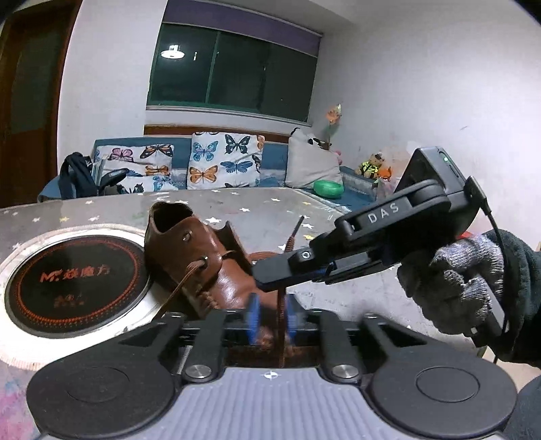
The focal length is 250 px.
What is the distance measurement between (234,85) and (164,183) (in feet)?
5.375

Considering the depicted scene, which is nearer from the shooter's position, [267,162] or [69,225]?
[69,225]

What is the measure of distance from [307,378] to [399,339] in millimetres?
38

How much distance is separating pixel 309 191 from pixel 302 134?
0.634 meters

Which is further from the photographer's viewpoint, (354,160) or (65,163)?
(354,160)

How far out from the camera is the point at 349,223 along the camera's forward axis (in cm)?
13.8

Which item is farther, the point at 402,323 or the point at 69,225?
the point at 69,225

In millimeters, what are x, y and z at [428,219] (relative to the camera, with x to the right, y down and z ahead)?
(98, -12, 134)

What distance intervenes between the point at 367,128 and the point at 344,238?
2537mm

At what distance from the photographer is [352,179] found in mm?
2267

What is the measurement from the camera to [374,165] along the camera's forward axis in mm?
2203

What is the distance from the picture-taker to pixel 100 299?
230 millimetres

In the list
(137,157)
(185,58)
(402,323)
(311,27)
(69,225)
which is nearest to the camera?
(402,323)

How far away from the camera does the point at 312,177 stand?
218.0 centimetres

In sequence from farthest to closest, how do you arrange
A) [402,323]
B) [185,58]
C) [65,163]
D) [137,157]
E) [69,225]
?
[185,58] → [137,157] → [65,163] → [69,225] → [402,323]

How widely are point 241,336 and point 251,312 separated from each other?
0.055 feet

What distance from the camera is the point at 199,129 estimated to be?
213.1 centimetres

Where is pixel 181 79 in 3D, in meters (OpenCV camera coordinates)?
(-0.953, -1.659, 2.127)

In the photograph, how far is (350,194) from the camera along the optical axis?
7.011 feet

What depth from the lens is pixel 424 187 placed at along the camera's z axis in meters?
0.128

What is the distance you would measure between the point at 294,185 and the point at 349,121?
41.53 inches

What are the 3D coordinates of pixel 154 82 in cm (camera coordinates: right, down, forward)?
(-120.1, -159.2, 200.2)

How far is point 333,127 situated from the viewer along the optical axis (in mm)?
2630
